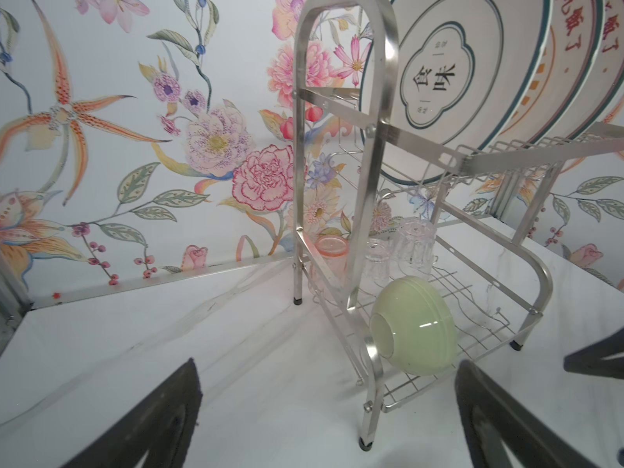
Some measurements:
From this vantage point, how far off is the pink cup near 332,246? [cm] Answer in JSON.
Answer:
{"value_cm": 41.7}
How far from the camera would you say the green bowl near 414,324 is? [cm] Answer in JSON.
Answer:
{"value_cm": 29.2}
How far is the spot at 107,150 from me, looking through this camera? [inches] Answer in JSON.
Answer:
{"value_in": 16.8}
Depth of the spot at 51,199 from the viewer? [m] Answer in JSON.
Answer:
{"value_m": 0.433}
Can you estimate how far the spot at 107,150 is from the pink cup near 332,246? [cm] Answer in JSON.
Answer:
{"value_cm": 37.9}
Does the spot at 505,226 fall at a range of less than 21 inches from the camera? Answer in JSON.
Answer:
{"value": false}
